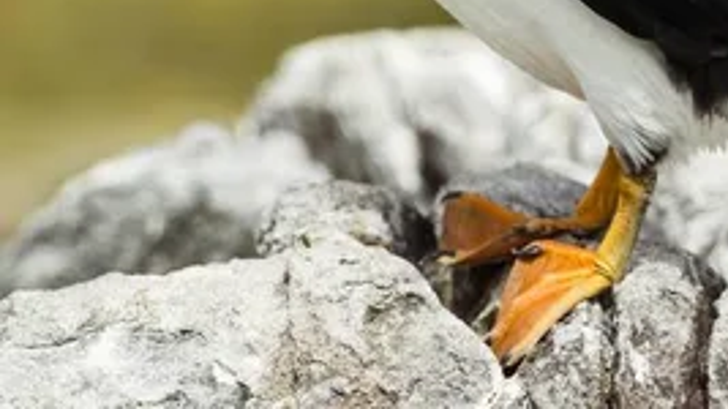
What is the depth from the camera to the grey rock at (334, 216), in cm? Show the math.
Opposite edges: (258, 231), (434, 239)
Real span parallel to the image plane ≈ 20.6 cm
Span in the image = √((434 − 258)² + (239 − 231)²) = 176 px
Focal length ≈ 5210 px
Depth = focal length × real span / span in the image = 5210 × 20.6 / 176 = 609.8 cm
